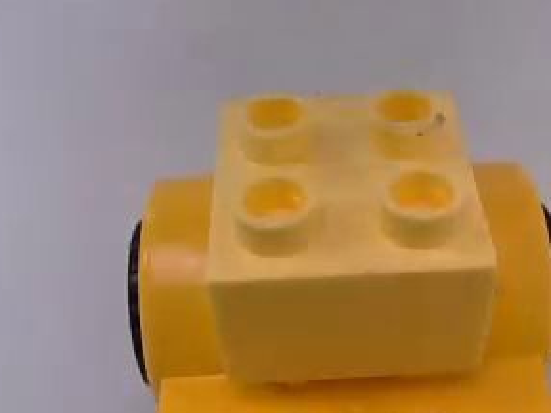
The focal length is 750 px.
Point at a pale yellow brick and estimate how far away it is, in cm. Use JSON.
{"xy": [352, 276], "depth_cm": 8.4}
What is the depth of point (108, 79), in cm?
17.5
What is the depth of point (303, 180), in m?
0.09
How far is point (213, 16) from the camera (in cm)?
19.4
